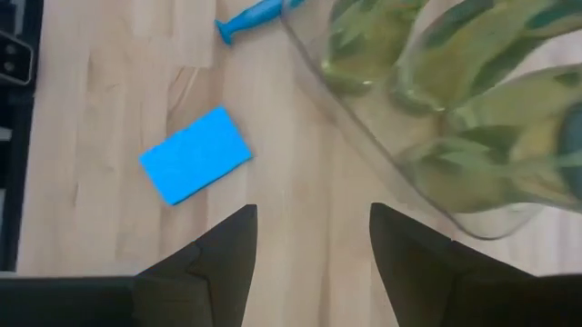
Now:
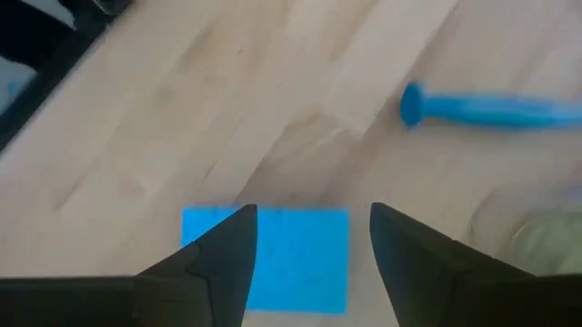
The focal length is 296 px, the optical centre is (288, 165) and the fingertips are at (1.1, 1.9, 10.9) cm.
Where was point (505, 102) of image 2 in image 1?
[266, 1]
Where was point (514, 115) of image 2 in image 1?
[274, 5]
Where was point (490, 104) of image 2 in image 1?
[258, 7]
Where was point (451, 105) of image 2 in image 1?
[240, 20]
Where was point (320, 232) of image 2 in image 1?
[214, 125]
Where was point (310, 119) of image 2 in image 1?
[179, 74]
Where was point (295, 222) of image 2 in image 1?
[198, 128]
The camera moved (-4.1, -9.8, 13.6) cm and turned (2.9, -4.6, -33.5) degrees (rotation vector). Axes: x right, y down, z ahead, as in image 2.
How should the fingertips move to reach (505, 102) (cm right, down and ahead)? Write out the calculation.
Match in image 1: (266, 1)
Lens distortion: small
Corrected for the turn = (266, 1) rotated by (-2.9, 4.6, 33.5) degrees = (377, 39)
Parallax in x = 377 - 505 = -128 px
Pixels from centre = 377 - 288 = 89 px
Depth = (focal length * move right - pixels from centre * move ahead) / parallax = (296 * (-4.1) - 89 * 13.6) / (-128) = (-1213.6 - 1210.4) / (-128) = -2424 / (-128) = 18.9 cm
Right of the camera ≈ 14.1 cm
Down from the camera ≈ -4.1 cm
Offset = (right, down, depth) - fingertips = (14.1, -4.1, 18.9) - (1.1, 1.9, 10.9) = (13.0, -6.0, 8.0) cm
Between the fingers? no
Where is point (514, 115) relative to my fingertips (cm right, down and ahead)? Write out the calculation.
Match in image 1: (274, 5)
Lens distortion: small
Corrected for the turn = (274, 5) rotated by (-2.9, 4.6, 33.5) degrees = (382, 47)
Parallax in x = 382 - 514 = -132 px
Pixels from centre = 382 - 288 = 94 px
Depth = (focal length * move right - pixels from centre * move ahead) / parallax = (296 * (-4.1) - 94 * 13.6) / (-132) = (-1213.6 - 1278.4) / (-132) = -2492 / (-132) = 18.9 cm
Right of the camera ≈ 14.6 cm
Down from the camera ≈ -3.2 cm
Offset = (right, down, depth) - fingertips = (14.6, -3.2, 18.9) - (1.1, 1.9, 10.9) = (13.5, -5.1, 8.0) cm
Between the fingers? no
